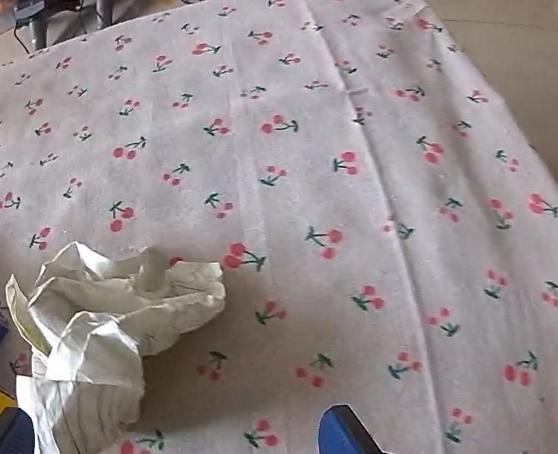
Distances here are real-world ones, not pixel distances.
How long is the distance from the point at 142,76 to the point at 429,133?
0.172 m

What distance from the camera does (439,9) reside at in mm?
817

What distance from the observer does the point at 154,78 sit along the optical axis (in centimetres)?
25.3

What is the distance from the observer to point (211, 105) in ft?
0.769

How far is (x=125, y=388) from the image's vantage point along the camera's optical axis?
120mm

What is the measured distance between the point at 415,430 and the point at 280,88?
18.1 cm

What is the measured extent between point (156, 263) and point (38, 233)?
8.1 cm

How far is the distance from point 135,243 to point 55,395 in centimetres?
9.6

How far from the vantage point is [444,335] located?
0.535 feet

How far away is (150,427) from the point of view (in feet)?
0.497

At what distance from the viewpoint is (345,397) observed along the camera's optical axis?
0.154 meters

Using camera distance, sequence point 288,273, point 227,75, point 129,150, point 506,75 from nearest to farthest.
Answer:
point 288,273, point 129,150, point 227,75, point 506,75

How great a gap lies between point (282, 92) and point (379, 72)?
0.059 m

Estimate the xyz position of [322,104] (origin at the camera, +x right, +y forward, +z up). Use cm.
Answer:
(2.5, 22.8, 6.5)

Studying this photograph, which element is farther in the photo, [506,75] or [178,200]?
[506,75]

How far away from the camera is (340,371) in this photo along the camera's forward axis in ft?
0.521

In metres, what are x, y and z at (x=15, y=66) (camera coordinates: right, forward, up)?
(-0.197, 0.287, 0.137)

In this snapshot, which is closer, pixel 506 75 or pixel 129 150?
pixel 129 150

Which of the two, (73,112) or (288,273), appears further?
(73,112)

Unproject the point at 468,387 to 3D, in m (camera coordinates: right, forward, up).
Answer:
(0.076, 0.152, -0.058)

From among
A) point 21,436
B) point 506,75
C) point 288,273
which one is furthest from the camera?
point 506,75

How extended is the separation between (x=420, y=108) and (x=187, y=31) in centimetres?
15.9

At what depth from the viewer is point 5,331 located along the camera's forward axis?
0.175 metres
